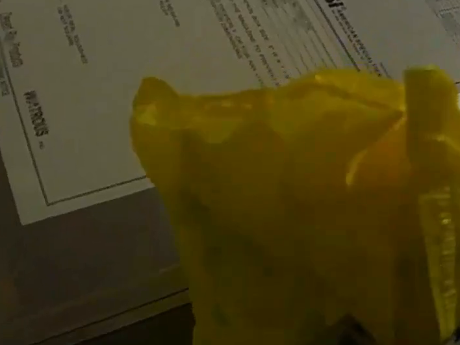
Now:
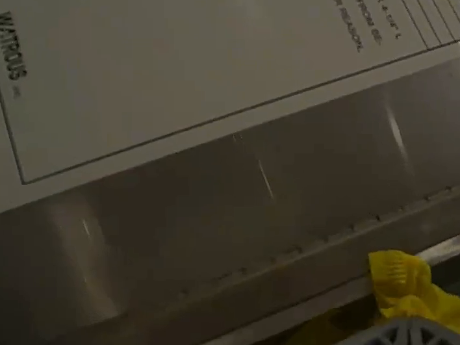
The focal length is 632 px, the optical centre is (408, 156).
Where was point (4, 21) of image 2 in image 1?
[31, 97]
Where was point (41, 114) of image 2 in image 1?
[59, 160]
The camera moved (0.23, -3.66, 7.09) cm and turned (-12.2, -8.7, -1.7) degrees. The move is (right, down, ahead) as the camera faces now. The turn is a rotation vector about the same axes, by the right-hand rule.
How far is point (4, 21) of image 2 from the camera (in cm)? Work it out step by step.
Same point in image 1: (31, 97)
Lens distortion: too large to triangulate
Depth: about 14.7 cm
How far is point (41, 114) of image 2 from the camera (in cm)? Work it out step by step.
Same point in image 1: (59, 160)
Lens distortion: too large to triangulate
Depth: about 14.1 cm
